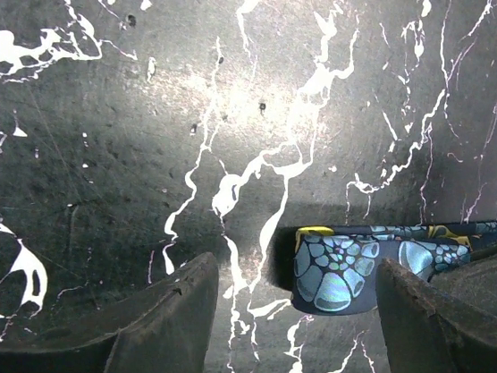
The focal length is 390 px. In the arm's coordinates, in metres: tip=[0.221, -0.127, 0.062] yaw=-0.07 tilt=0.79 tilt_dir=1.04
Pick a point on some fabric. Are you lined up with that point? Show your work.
Fabric: pixel (341, 252)
Spot straight below the gripper: (256, 236)
Offset right in the image ~ 0.029 m
Offset up in the image ~ -0.003 m
Image right, in the arm's axes = (cos(yaw), sin(yaw)) = (cos(-0.07), sin(-0.07)) = (0.998, -0.070)
Image up, in the arm's axes = (-sin(yaw), cos(yaw)) = (0.070, 0.998)
Move = offset right * image right + offset up * image up = 0.029 * (0.998, -0.070) + (-0.003) * (0.070, 0.998) = (0.029, -0.005) m
Goal = tip + move = (0.221, -0.127) + (0.029, -0.005) = (0.250, -0.132) m
Distance to move = sqrt(0.029**2 + (-0.005)**2) = 0.029 m
Lined up (within 0.02 m)? 0.029 >= 0.02, so no
